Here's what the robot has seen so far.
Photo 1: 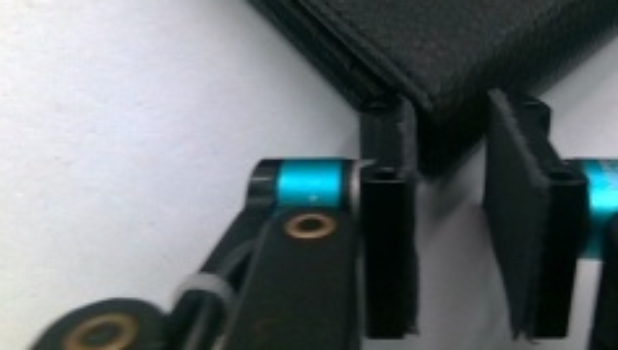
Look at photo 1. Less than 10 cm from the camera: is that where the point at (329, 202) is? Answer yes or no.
Yes.

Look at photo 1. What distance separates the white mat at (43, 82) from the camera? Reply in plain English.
Depth: 12.9 cm.

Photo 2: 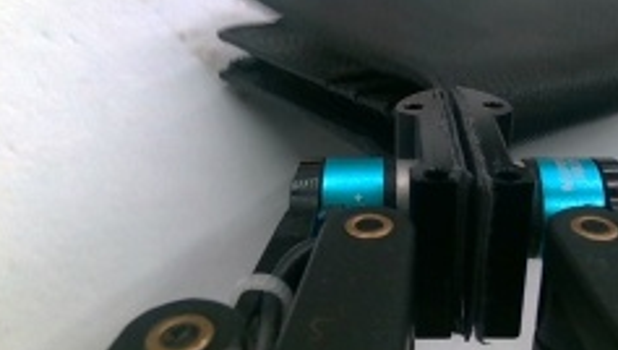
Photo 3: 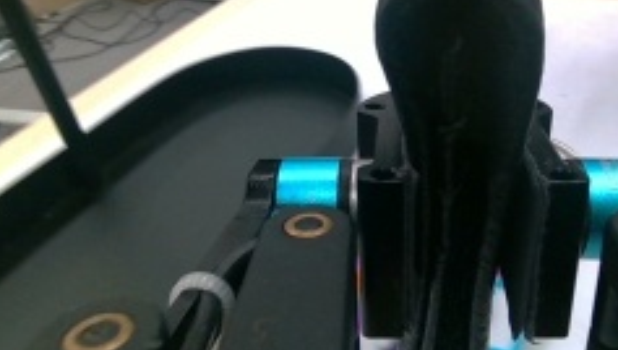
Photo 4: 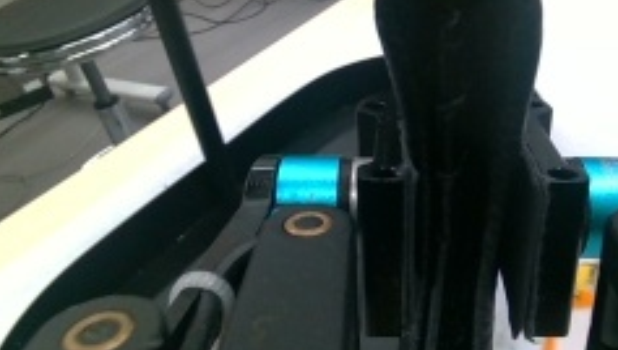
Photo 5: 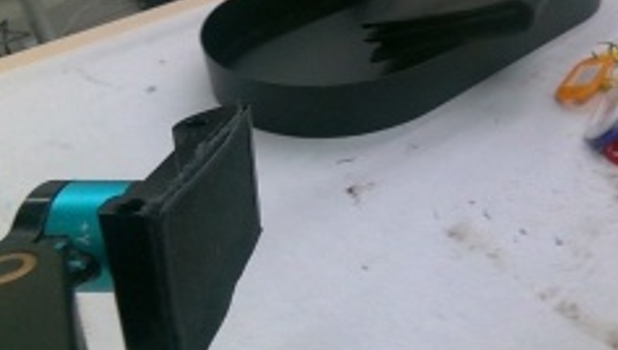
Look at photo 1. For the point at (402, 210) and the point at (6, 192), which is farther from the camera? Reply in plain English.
I think the point at (6, 192).

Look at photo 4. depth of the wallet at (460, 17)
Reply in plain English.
Roughly 6.9 cm.

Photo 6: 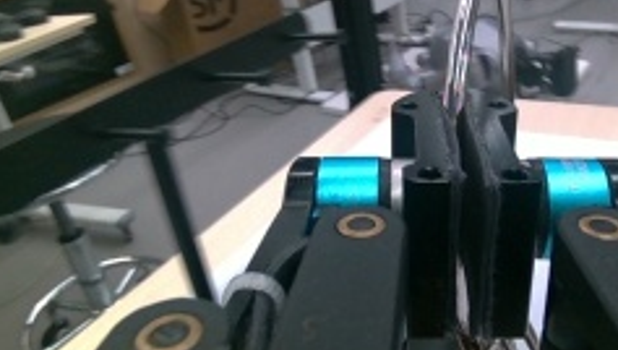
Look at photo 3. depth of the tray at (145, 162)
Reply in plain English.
Approximately 38.9 cm.

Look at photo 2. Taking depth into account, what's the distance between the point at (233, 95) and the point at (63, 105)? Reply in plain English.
That's roughly 4.5 cm.

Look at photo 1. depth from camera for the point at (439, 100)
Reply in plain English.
9.0 cm or so.

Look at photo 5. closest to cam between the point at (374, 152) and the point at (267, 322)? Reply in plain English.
the point at (267, 322)

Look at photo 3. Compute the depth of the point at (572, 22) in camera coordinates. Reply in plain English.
Close to 43.6 cm.

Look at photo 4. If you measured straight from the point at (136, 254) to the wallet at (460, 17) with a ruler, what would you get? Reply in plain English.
24.9 cm

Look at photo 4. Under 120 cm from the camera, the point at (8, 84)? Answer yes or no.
No.

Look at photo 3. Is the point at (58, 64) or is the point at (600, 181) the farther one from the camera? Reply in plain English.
The point at (58, 64), by depth.

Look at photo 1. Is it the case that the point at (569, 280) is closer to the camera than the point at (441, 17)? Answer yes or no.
Yes.

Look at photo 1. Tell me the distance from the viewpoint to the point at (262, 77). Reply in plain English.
I'd say 12.6 cm.

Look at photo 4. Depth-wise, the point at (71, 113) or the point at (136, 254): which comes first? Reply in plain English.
It looks like the point at (136, 254) is nearer.

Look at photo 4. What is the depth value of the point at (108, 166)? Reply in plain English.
Maybe 41.6 cm.

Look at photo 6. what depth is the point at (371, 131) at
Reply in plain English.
Depth: 62.0 cm.

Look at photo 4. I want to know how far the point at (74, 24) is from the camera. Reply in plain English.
Estimated at 96.8 cm.

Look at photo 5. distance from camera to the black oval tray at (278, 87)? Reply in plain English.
26.9 cm, roughly.

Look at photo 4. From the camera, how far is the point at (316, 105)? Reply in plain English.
The point at (316, 105) sits about 35.5 cm away.

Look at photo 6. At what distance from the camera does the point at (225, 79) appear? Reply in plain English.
I'd say 29.0 cm.

